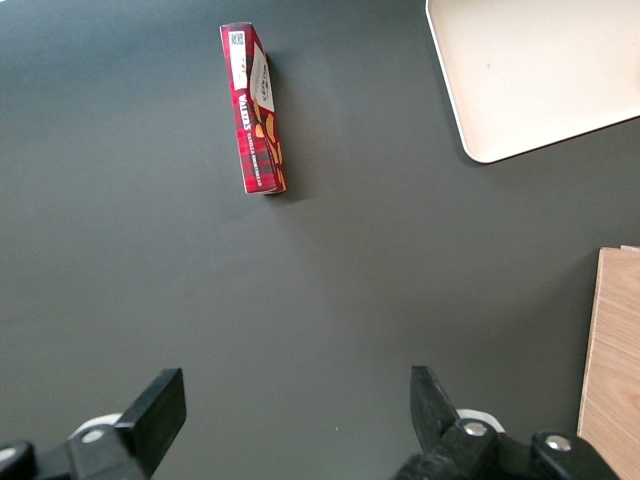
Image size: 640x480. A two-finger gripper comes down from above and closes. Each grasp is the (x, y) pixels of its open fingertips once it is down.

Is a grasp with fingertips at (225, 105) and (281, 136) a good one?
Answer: Yes

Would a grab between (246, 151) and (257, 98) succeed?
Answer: No

